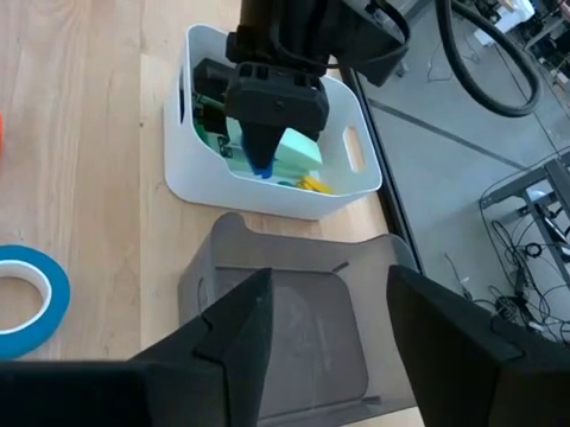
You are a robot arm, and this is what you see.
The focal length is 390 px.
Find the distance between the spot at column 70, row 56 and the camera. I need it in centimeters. I'd estimate 34.1 cm.
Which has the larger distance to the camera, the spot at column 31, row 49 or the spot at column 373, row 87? My answer is the spot at column 373, row 87.
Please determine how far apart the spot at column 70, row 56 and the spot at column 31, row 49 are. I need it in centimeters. I get 2.9 cm.
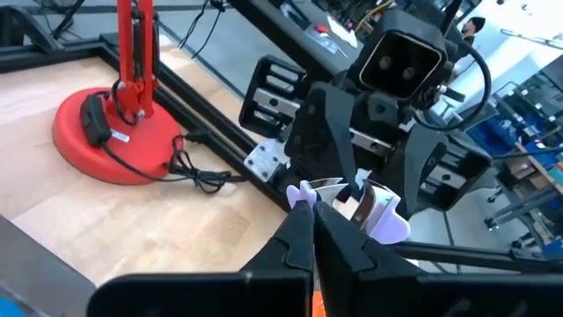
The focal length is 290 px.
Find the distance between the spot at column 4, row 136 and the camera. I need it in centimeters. I'd estimate 28.9 cm.
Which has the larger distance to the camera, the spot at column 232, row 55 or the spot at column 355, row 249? My answer is the spot at column 232, row 55.
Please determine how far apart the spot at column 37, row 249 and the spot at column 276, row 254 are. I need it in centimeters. I get 19.9 cm.
